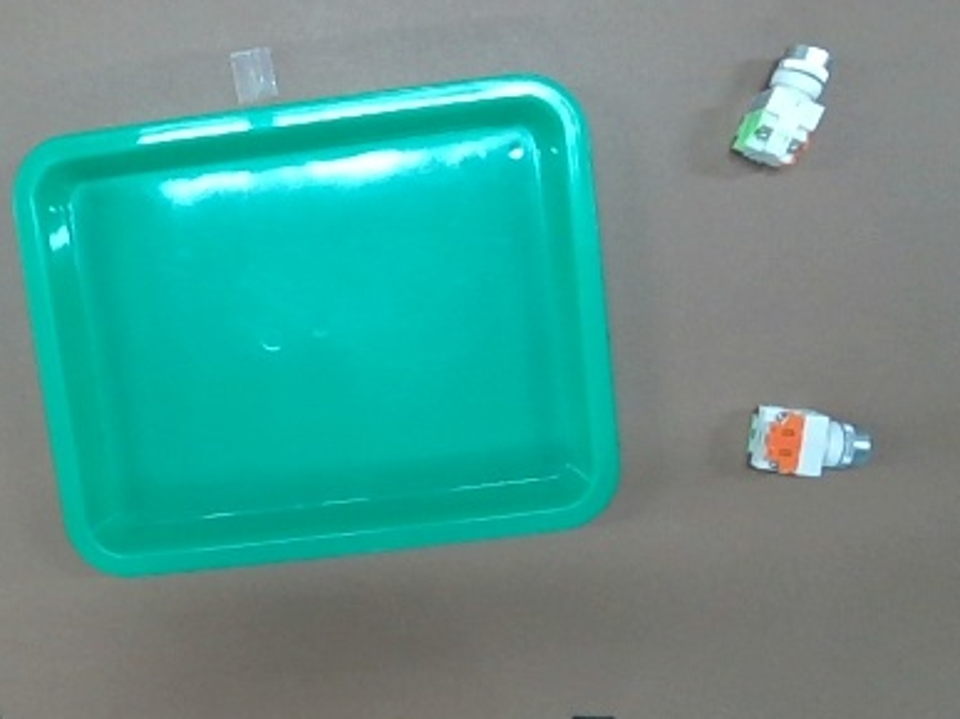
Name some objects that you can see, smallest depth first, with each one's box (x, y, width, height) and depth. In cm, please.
1. white orange toy figure: [732, 45, 99, 124]; 55.2 cm
2. white orange toy figure: [749, 407, 124, 72]; 56.7 cm
3. clear tape piece: [231, 47, 47, 57]; 56.9 cm
4. green plastic tray: [15, 77, 603, 498]; 58.7 cm

